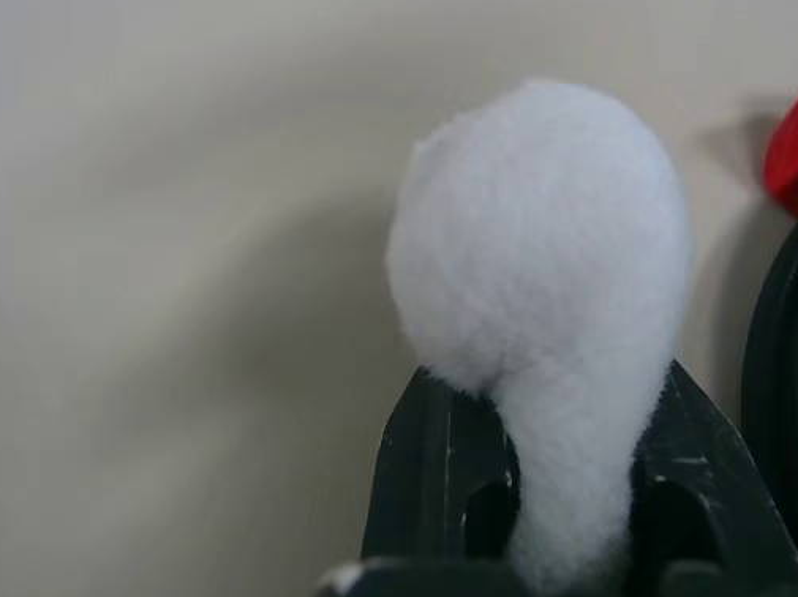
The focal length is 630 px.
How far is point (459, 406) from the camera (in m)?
0.065
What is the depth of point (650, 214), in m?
0.063
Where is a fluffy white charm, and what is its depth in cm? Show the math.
Location: (539, 251)
Opposite edges: (397, 304), (667, 365)
Size in pixels = √((667 − 397)² + (365 − 304)²) = 277 px
True size ≈ 2.9 cm
Distance = focal length × true size ÷ size in pixels = 630 × 2.9 ÷ 277 = 6.6 cm
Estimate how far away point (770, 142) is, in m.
0.145
